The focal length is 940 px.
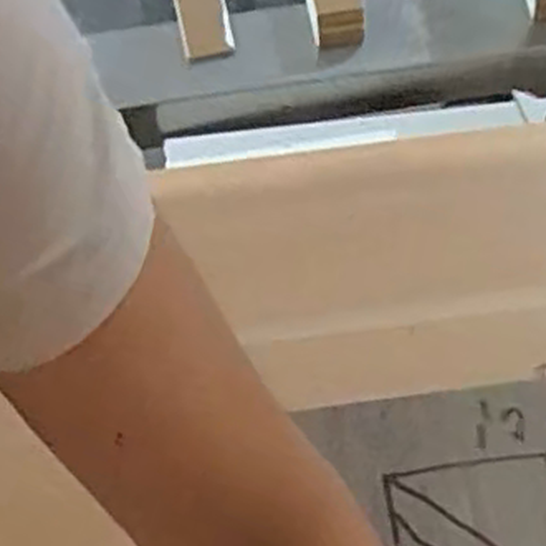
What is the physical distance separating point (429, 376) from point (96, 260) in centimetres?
33.5

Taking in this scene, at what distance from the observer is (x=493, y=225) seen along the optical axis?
0.612 metres

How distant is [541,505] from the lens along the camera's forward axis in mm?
530

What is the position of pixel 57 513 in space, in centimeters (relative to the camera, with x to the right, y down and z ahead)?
(-12.5, 14.0, 54.2)

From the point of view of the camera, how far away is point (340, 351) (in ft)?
1.898

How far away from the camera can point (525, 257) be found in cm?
60.4

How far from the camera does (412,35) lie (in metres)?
0.690

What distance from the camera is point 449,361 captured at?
0.577 m

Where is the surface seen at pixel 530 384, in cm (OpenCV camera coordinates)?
(15.5, 6.8, 56.3)

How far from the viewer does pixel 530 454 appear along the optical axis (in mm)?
543

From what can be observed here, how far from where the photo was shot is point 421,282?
60.0 centimetres

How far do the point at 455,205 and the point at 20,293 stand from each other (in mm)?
396

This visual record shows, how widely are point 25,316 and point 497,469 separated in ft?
1.138

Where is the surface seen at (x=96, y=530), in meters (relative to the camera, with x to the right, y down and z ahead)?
(-0.102, 0.149, 0.539)

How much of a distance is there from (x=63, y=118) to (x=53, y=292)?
2.15 inches

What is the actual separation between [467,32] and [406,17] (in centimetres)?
4.7

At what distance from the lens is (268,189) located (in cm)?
61.2
